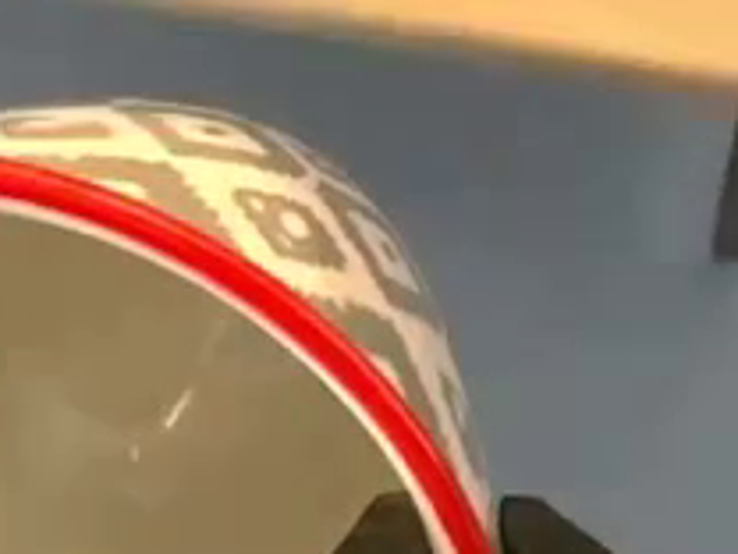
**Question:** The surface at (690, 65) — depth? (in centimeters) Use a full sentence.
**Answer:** The surface at (690, 65) is at a depth of 17.1 centimeters.

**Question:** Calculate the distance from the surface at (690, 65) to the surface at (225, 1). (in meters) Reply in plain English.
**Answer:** Straight-line distance, the surface at (690, 65) to the surface at (225, 1): 0.075 meters.

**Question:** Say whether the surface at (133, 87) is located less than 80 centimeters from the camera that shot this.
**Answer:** yep

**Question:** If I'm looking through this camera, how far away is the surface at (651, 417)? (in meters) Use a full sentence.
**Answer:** The estimated depth of the surface at (651, 417) from the camera is 0.309 meters.

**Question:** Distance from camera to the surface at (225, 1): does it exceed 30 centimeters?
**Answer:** nope

